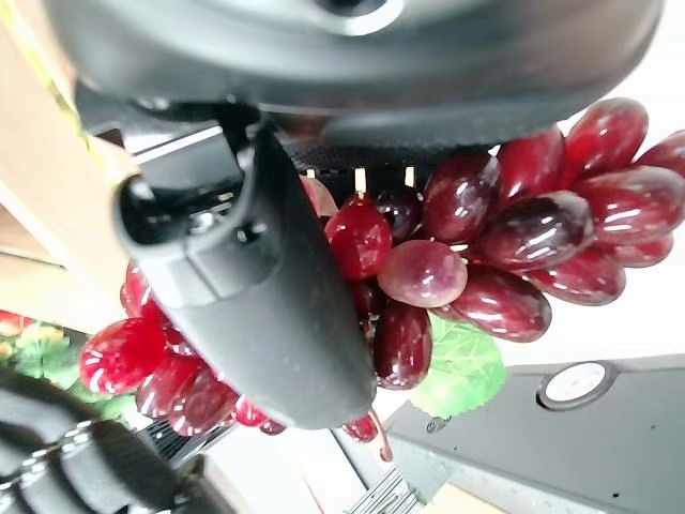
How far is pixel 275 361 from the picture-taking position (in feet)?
0.222

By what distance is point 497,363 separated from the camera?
0.131 metres

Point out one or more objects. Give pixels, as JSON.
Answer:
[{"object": "red grapes", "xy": [504, 258]}]

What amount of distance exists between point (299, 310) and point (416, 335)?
0.134ft

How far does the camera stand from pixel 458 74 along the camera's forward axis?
0.047 metres

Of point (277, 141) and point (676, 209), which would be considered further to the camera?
point (676, 209)

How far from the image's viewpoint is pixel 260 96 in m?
0.051

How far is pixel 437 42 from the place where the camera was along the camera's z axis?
0.142 feet

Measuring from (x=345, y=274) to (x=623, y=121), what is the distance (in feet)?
0.312

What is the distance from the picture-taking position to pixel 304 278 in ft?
0.204

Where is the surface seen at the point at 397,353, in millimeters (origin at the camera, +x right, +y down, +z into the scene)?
(16, 25, 90)

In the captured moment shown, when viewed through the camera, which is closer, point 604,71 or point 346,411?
point 604,71

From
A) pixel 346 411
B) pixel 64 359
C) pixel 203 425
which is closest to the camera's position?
pixel 346 411

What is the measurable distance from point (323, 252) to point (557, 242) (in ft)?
0.191

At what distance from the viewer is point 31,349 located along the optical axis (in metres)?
0.358

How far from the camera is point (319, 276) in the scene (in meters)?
0.066

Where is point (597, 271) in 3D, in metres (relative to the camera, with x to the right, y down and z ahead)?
(0.075, 0.002, 0.093)

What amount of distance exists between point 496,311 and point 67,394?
0.193 metres
